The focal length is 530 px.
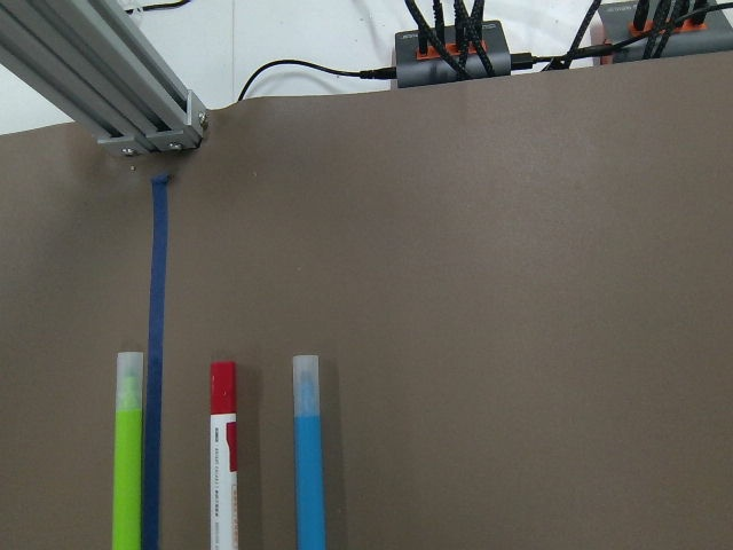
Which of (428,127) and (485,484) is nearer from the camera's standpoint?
(485,484)

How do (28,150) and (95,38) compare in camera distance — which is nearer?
(95,38)

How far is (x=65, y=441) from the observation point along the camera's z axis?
0.336m

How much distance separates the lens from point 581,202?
0.330m

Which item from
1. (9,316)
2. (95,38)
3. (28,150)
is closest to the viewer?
(95,38)

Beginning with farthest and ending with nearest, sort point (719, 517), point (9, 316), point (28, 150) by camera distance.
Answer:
1. point (28, 150)
2. point (9, 316)
3. point (719, 517)

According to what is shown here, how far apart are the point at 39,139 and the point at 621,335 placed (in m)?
0.418

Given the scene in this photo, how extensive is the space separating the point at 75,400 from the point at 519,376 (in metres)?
0.281

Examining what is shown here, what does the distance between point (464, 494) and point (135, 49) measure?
1.015 ft

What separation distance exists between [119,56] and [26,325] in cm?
19.9

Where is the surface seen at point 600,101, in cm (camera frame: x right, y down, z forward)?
(15.2, -11.2, 34.3)

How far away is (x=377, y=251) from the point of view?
33.8 cm

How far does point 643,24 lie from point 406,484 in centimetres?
39.6

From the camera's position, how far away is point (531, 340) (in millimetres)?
315

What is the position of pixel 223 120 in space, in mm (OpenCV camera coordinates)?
(-99, -105, 365)

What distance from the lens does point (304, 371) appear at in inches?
12.48

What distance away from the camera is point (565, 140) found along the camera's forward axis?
0.340 m

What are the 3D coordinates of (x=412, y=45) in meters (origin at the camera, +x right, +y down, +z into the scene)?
(0.040, -0.198, 0.459)

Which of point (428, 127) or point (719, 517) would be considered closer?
point (719, 517)

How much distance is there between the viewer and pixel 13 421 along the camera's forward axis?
34.3cm

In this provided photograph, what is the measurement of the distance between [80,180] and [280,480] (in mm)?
250

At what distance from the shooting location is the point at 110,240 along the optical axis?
14.28 inches

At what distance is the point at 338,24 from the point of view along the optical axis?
19.76 inches
